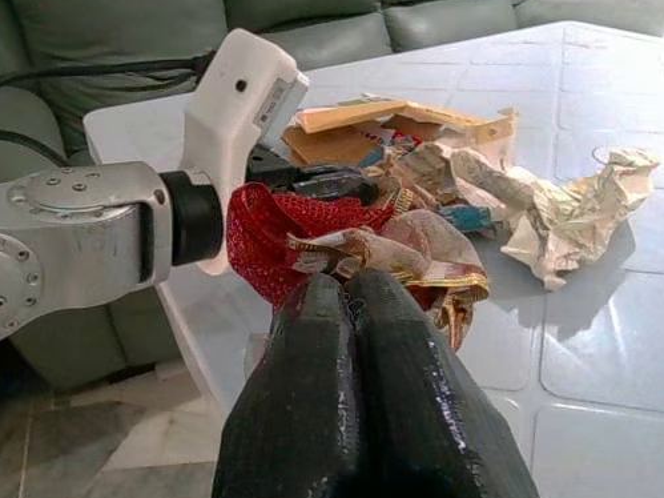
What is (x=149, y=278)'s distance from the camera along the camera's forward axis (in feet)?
0.84

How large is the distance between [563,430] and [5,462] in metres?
1.12

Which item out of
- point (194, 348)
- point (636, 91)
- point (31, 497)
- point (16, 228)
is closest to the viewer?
point (16, 228)

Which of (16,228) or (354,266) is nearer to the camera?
(354,266)

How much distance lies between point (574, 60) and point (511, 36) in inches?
5.75

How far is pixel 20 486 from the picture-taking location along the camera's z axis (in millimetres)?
959

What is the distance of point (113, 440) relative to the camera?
1.04m

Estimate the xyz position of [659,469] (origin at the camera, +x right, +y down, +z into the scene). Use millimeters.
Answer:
(122, 83, 210)

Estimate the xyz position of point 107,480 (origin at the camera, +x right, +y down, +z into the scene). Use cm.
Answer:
(-42.1, 43.2, 97.4)

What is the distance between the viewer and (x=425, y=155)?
0.38m

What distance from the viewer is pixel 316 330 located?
0.230 feet

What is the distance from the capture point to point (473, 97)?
1.964 ft

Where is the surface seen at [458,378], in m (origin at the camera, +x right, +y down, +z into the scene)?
(0.015, 0.016, 0.067)

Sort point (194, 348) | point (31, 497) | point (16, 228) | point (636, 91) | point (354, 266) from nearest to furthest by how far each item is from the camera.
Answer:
point (354, 266) < point (16, 228) < point (194, 348) < point (636, 91) < point (31, 497)

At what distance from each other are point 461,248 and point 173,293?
0.666ft

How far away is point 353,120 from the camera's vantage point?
17.77 inches

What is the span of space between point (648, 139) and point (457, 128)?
182mm

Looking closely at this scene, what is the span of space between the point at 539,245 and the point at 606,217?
0.04 meters

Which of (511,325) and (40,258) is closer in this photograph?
(40,258)

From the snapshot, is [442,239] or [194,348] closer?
[442,239]

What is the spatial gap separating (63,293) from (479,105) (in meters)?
0.47

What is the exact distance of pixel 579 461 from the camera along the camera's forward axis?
0.21 meters

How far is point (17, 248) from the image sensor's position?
200mm
